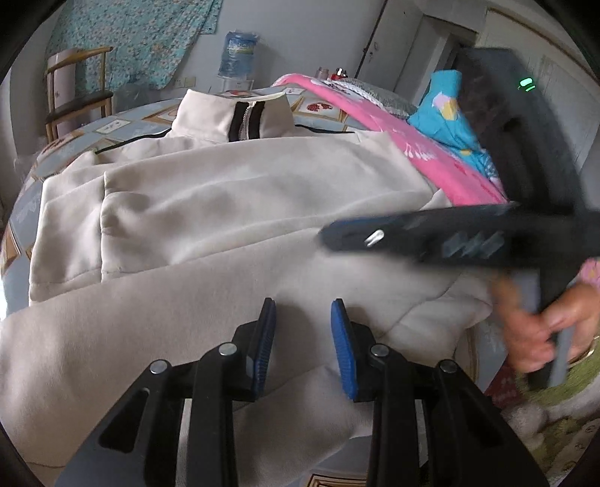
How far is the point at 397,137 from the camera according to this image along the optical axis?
1.406ft

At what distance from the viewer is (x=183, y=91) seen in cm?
126.7

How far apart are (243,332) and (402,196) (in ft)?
0.687

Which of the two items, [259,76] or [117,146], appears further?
[259,76]

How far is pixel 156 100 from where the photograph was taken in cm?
117.4

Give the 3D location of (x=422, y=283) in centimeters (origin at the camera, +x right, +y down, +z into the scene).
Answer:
(9.0, 2.3, 14.9)

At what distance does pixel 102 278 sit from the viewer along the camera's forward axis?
0.094m

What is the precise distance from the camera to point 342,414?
0.093 metres

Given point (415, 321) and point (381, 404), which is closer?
point (381, 404)

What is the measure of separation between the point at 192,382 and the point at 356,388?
5.7 centimetres

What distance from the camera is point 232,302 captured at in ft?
0.383

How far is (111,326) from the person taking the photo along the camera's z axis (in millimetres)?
82

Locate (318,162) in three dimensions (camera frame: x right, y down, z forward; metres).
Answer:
(0.023, -0.102, 0.250)

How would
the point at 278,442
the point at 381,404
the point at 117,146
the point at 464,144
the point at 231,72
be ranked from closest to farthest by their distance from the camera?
1. the point at 381,404
2. the point at 278,442
3. the point at 117,146
4. the point at 464,144
5. the point at 231,72

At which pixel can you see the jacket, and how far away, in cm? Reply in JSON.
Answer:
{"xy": [233, 195], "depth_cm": 17.8}

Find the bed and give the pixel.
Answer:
(113, 127)

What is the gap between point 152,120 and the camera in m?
0.289

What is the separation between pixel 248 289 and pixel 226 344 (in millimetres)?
47

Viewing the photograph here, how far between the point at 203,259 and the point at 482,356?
0.823 ft
